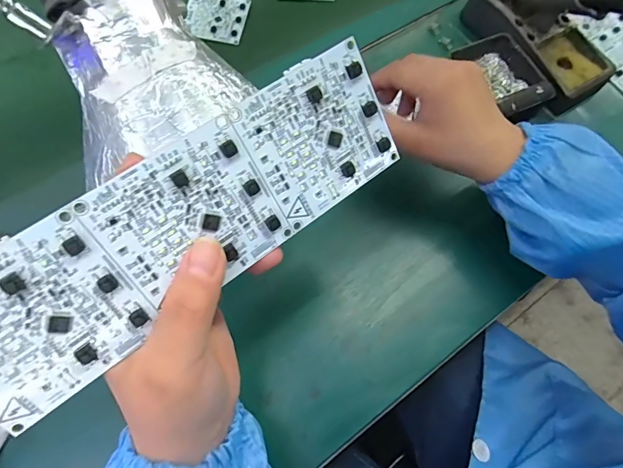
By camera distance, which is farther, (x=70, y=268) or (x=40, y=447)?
(x=40, y=447)

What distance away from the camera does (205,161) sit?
0.577ft

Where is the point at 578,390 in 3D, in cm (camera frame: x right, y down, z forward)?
(31.7, 18.4, 49.2)

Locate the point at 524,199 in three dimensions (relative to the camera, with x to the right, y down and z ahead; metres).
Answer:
(0.160, -0.026, 0.308)

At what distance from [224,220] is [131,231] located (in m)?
0.04

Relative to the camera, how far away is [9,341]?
16.1 cm

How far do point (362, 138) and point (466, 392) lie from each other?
416 millimetres

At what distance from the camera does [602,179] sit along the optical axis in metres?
0.30

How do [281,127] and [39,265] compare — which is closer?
[39,265]

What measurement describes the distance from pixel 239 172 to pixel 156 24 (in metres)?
0.13

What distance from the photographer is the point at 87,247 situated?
0.539 feet

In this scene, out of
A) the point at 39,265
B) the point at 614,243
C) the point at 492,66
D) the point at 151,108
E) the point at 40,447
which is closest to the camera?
the point at 39,265

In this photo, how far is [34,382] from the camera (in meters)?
0.17

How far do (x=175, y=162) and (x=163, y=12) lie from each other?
14.1 cm

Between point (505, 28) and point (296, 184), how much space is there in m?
0.39

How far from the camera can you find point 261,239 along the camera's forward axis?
197 millimetres

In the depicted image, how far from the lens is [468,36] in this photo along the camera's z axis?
479 mm

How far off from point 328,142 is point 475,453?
367 millimetres

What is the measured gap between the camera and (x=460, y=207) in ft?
1.29

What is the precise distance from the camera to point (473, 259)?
39.3 centimetres

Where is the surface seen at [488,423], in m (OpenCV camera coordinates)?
(0.185, 0.197, 0.437)

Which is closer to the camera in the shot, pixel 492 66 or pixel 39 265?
pixel 39 265

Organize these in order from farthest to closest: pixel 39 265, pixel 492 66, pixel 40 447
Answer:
1. pixel 492 66
2. pixel 40 447
3. pixel 39 265
